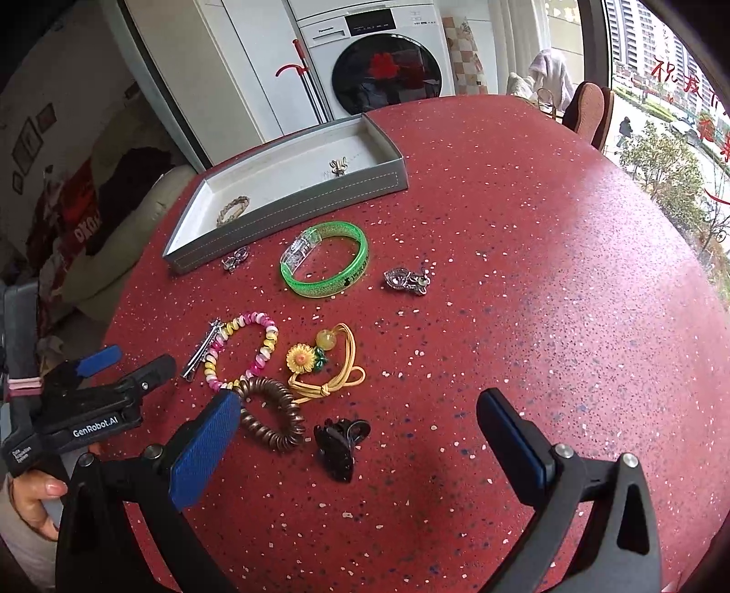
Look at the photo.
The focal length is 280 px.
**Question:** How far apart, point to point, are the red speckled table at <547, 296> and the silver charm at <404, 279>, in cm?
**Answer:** 10.6cm

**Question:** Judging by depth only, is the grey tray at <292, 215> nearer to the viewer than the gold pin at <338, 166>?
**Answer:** yes

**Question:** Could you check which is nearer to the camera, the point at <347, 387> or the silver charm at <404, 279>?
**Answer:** Going with the point at <347, 387>.

